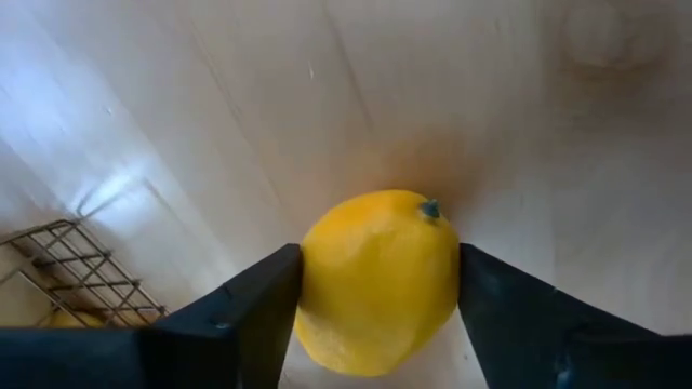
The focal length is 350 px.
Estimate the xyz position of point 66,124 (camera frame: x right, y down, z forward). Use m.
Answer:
(-0.121, -0.031, 0.148)

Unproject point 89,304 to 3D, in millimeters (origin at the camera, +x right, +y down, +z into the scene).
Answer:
(-195, 79, 259)

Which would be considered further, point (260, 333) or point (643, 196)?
point (643, 196)

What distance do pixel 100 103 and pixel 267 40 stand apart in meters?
0.082

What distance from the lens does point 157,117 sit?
0.130 m

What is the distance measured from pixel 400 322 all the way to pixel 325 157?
0.057m

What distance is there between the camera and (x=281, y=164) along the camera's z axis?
126 mm

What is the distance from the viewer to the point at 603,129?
3.43 inches

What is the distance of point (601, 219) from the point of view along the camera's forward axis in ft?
0.334

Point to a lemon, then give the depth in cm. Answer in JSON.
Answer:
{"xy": [375, 280], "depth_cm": 9.1}

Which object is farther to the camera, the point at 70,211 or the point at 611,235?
the point at 70,211

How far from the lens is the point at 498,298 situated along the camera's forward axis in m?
0.079

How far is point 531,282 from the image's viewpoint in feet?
0.251

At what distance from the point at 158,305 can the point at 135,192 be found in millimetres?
103

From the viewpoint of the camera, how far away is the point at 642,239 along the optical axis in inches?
4.00

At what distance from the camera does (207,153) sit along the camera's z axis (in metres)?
0.134

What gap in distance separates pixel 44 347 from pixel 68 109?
146 mm

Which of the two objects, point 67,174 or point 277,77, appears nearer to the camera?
point 277,77
